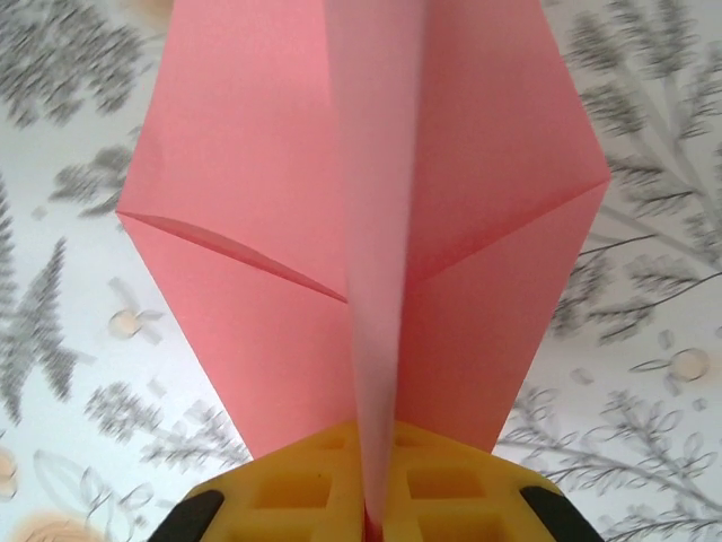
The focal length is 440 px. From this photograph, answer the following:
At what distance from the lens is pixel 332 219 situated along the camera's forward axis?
0.282 feet

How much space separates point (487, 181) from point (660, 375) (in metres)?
0.08

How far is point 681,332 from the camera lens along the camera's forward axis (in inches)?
4.61

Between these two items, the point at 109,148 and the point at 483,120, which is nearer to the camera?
the point at 483,120

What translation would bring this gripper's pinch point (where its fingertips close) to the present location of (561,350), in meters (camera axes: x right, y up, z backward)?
(0.053, 0.014, -0.027)

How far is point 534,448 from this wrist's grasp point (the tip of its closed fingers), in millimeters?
59

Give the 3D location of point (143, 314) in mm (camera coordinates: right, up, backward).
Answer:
(-66, -13, -130)

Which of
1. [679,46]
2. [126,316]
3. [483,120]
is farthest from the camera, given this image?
[126,316]

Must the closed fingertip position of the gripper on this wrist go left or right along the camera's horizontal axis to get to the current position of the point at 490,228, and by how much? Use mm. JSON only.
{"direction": "right", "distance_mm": 23}

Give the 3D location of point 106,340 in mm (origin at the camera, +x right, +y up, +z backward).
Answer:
(-78, -21, -133)

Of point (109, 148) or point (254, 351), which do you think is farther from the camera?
point (109, 148)

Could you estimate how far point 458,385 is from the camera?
0.291 feet

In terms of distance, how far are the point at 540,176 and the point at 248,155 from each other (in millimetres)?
57

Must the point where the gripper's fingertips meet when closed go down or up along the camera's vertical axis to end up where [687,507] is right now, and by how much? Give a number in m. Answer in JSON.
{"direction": "down", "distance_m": 0.032}

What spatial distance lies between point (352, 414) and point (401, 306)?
0.03m

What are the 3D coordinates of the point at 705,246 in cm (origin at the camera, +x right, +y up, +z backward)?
(8.9, 0.6, -11.3)

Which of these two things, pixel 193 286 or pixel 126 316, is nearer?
pixel 193 286

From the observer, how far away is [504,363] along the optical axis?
90mm

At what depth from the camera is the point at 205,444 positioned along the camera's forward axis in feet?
0.44

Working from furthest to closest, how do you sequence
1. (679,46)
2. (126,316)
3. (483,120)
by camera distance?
(126,316) → (679,46) → (483,120)

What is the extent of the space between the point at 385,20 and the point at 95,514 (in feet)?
0.55

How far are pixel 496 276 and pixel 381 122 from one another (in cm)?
3.7

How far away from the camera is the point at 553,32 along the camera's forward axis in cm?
10.9

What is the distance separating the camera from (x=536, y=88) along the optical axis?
84 millimetres

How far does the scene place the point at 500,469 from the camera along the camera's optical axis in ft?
0.22

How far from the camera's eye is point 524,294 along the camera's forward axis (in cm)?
8.7

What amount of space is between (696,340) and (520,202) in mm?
75
